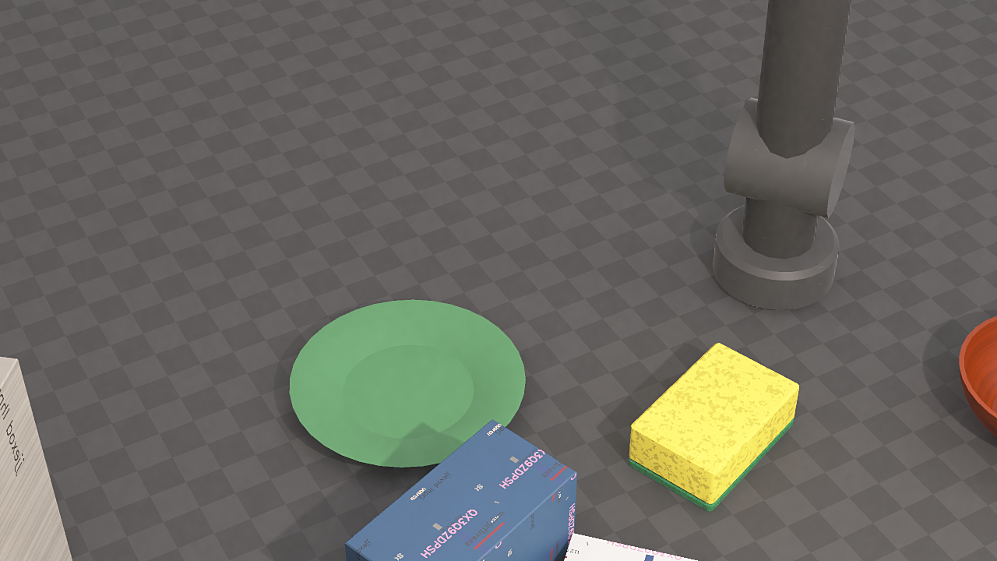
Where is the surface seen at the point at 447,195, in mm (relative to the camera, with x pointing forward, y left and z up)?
(1228, 38, 63)

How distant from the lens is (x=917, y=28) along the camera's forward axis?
4.582ft

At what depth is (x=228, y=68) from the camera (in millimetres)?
1352

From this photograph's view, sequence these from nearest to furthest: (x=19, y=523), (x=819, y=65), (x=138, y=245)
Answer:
(x=19, y=523) < (x=819, y=65) < (x=138, y=245)

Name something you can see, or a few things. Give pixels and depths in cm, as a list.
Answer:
- sponge (713, 426): 100.2 cm

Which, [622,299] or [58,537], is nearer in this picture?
[58,537]

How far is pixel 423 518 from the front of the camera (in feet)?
2.983

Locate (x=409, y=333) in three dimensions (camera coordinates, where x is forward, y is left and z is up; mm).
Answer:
(1105, 60, -35)

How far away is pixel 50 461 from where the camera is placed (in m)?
1.030

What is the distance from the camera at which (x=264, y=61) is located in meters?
1.360

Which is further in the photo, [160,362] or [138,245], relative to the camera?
[138,245]

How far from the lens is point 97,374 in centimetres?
108.7

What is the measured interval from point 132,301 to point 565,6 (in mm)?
489

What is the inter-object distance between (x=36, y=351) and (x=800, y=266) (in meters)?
0.516

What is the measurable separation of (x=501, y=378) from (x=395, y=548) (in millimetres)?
202

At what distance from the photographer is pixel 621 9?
1.419m

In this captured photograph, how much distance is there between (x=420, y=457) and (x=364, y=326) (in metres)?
0.126

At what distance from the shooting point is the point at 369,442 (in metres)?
1.027
